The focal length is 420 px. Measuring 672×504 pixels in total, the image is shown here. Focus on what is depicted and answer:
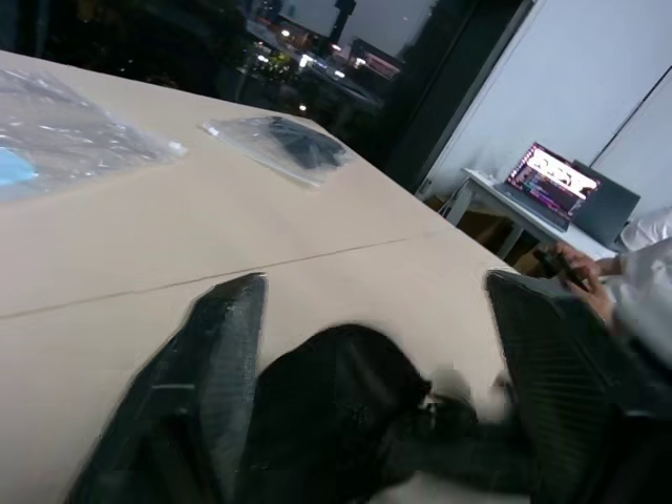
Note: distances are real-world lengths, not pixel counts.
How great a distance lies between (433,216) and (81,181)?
56.5 cm

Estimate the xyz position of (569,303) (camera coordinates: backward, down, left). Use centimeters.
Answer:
(-7.4, 1.0, -4.3)

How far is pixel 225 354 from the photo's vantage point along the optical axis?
2.72 inches

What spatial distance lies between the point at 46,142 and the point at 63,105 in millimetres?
97

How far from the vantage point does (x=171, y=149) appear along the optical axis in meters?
0.47

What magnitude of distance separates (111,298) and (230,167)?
0.949ft

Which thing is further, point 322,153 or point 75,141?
point 322,153

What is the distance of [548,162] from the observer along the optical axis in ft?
3.69

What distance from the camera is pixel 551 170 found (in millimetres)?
1122

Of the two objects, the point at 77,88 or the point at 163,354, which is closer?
the point at 163,354

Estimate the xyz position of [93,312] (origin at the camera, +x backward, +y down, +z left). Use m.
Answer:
(-0.242, 0.036, 0.142)

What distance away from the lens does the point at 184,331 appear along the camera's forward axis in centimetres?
7.1

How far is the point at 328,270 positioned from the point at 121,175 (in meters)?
0.21

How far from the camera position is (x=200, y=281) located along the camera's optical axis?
1.005 feet

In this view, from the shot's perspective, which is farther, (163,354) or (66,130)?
(66,130)

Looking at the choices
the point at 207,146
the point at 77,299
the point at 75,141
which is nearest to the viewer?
the point at 77,299

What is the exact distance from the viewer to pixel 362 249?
0.50m

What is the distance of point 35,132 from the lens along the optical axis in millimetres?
358

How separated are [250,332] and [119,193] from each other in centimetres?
32.2

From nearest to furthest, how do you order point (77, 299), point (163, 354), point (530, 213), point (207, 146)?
point (163, 354), point (77, 299), point (207, 146), point (530, 213)

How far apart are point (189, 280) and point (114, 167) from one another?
0.16 metres

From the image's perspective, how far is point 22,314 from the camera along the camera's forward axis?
220 mm

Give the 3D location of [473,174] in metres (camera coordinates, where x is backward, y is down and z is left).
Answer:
(-1.173, -0.219, -0.395)
